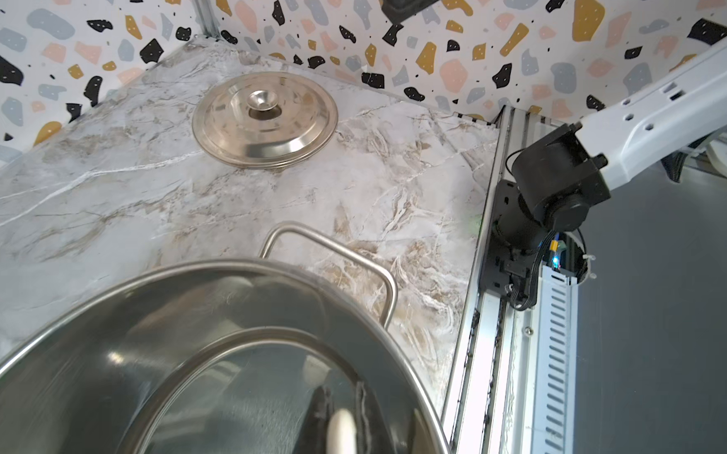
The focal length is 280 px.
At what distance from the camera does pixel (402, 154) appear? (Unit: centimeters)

That's 50.4 centimeters.

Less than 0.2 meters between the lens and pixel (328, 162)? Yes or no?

no

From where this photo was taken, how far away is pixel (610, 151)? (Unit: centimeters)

Estimated at 28.1 centimeters.

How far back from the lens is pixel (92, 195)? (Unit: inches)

Looks like 15.2 inches.

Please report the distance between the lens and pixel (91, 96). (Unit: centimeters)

Around 50.6 centimeters.

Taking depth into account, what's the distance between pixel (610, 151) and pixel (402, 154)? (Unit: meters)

approx 0.282 meters

